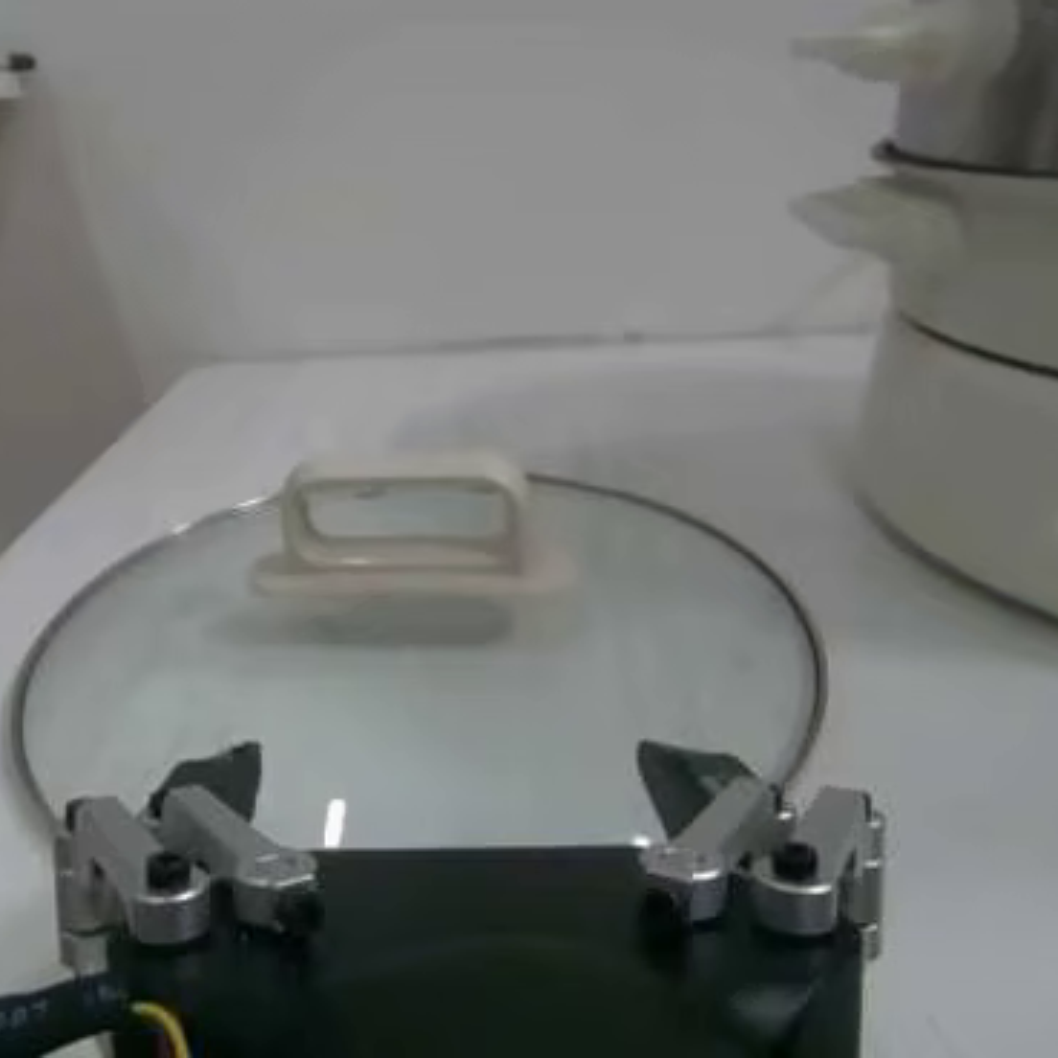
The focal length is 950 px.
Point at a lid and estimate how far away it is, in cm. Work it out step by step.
Position in the image: (441, 622)
Edges: (33, 651), (820, 651)
Span in the image = 820 - 33 = 787 px
Real span: about 28.5 cm
Depth = focal length * real span / span in the image = 950 * 28.5 / 787 = 34.4 cm
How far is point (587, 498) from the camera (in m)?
0.434
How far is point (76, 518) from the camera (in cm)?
47.4
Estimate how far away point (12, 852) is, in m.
0.264
